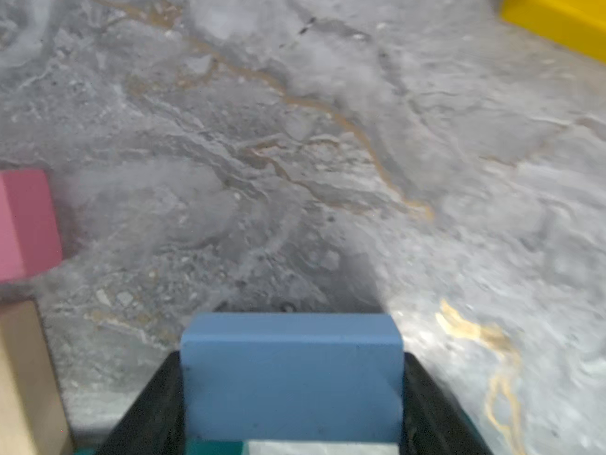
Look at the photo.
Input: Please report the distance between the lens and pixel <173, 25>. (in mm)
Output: 87 mm
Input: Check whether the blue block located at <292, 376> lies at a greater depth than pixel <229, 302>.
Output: nope
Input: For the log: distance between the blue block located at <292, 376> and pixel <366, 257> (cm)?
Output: 4 cm
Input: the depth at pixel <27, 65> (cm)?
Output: 9 cm
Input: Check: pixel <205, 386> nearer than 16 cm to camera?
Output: yep
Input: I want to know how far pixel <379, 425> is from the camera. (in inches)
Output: 3 in
